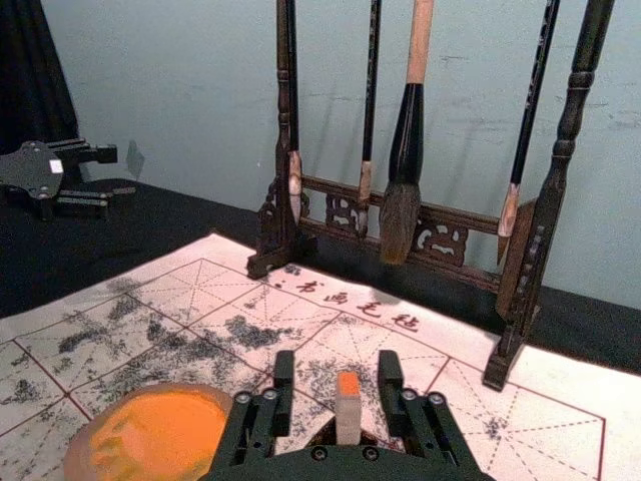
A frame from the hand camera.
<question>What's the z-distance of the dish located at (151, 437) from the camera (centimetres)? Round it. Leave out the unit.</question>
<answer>23</answer>
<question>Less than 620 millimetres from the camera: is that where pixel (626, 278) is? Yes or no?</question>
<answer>yes</answer>
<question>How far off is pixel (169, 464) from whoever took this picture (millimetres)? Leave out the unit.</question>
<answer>210</answer>
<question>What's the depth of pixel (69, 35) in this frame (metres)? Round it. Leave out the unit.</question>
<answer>0.77</answer>
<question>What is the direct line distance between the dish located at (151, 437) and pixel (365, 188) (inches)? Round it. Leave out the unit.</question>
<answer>9</answer>
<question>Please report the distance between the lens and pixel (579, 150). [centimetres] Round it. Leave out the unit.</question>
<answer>36</answer>
